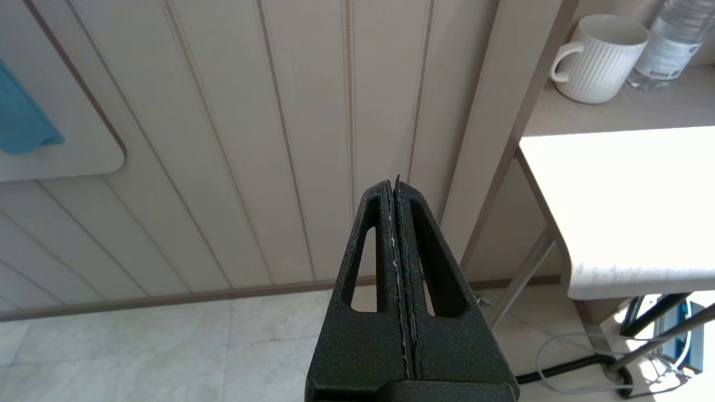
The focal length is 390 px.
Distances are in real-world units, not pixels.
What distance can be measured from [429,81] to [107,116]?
22.27 inches

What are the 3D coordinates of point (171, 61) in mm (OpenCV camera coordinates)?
(-293, -220, 609)

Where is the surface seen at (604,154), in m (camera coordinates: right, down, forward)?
(0.330, -0.062, 0.515)

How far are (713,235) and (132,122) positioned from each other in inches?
33.80

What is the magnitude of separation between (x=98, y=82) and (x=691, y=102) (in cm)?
92.3

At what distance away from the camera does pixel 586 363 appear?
3.507 feet

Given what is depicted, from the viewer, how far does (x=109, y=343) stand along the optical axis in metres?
1.10

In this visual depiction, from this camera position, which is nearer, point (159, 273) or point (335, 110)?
point (335, 110)

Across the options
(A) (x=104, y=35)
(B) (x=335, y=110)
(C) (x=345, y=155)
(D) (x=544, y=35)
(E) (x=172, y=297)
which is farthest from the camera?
(E) (x=172, y=297)

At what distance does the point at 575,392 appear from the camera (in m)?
1.04

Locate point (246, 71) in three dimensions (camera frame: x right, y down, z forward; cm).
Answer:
(-18.2, -21.3, 63.6)

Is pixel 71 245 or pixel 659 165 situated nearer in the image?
pixel 659 165

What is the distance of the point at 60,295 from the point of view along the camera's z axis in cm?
108.5

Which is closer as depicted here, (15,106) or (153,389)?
(15,106)

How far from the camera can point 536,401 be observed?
40.48 inches

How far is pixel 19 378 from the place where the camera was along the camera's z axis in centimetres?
105.3

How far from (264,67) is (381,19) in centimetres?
20.3

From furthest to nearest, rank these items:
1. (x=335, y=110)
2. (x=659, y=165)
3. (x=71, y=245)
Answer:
(x=71, y=245) → (x=335, y=110) → (x=659, y=165)

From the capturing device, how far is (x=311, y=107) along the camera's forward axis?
27.74 inches

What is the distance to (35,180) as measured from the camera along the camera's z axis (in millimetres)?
763

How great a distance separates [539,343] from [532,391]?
0.14m

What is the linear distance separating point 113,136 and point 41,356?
0.83 metres

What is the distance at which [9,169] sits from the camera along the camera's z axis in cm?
71.9
